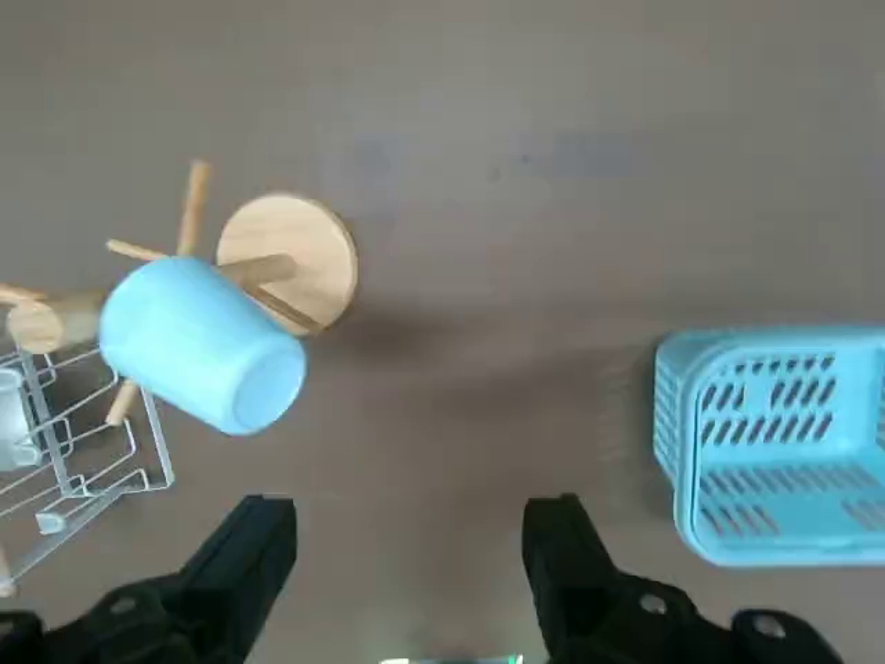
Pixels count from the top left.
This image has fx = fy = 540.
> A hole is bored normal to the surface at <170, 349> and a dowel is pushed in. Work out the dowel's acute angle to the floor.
roughly 70 deg
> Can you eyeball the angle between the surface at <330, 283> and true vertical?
roughly 88 deg
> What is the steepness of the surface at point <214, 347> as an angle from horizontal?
roughly 40 deg
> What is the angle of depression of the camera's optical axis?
roughly 77 deg
